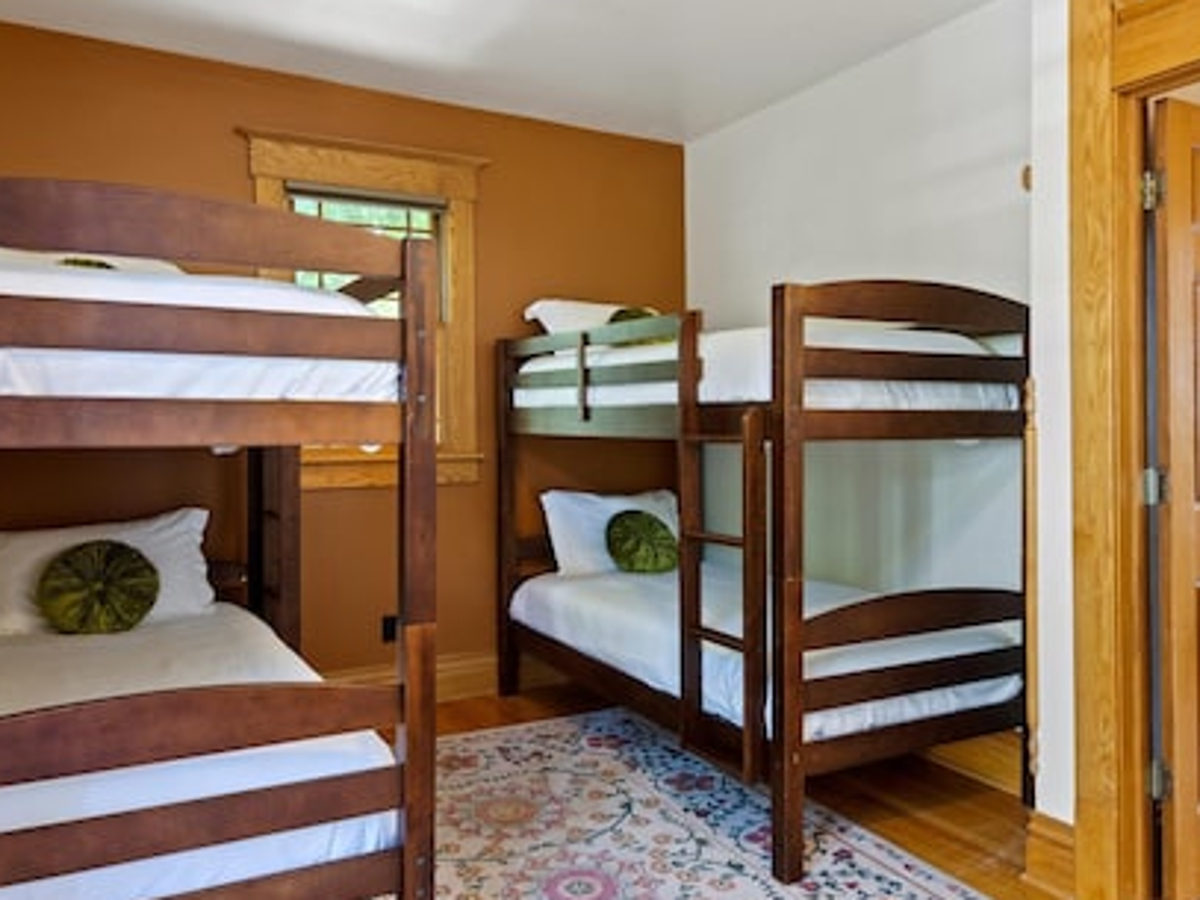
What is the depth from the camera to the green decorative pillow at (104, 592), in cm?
292.1
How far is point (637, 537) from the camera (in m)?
3.941
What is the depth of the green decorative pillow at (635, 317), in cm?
397.5
